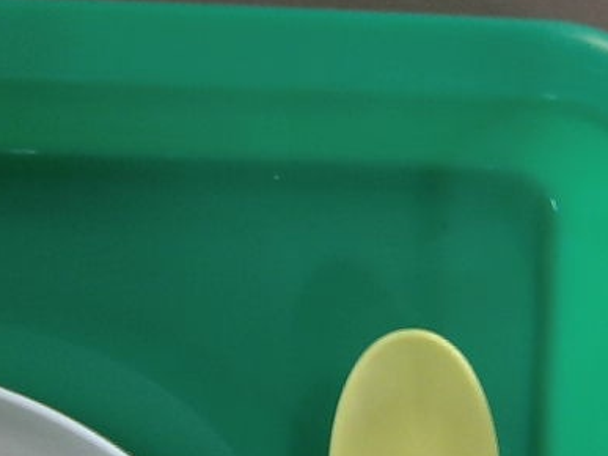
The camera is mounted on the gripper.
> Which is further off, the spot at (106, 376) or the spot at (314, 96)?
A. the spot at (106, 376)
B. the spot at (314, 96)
A. the spot at (106, 376)
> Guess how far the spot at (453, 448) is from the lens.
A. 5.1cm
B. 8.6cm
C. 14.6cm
C. 14.6cm
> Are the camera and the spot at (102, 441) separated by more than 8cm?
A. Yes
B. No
A. Yes
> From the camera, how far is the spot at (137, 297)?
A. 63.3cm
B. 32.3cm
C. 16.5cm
C. 16.5cm
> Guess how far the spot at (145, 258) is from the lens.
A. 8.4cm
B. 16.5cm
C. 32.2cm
B. 16.5cm
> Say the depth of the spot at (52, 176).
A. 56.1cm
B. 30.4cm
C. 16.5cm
C. 16.5cm
